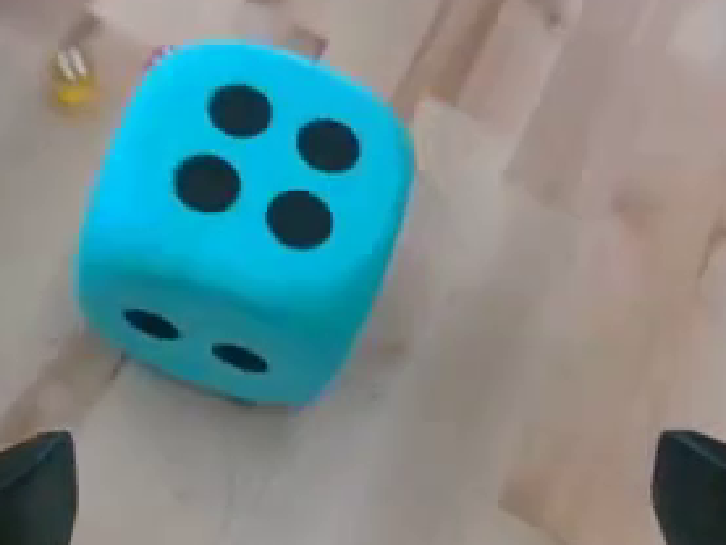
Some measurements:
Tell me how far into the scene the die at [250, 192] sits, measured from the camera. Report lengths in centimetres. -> Roughly 22.0 cm from the viewpoint.
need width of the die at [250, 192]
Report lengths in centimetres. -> About 7.7 cm, judging by the image.
